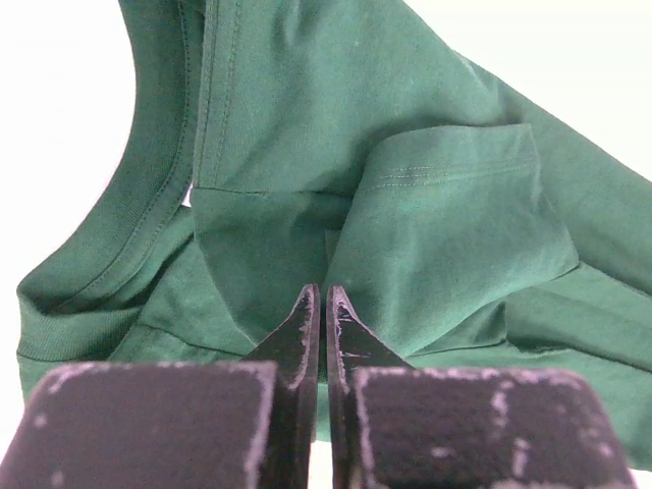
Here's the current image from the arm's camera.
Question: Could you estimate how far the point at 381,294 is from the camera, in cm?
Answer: 17.5

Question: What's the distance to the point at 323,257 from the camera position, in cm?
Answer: 19.6

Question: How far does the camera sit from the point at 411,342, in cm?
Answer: 18.2

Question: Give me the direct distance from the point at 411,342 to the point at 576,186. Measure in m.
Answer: 0.174

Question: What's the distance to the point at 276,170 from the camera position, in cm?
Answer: 18.4

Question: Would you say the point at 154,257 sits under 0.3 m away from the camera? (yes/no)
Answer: yes

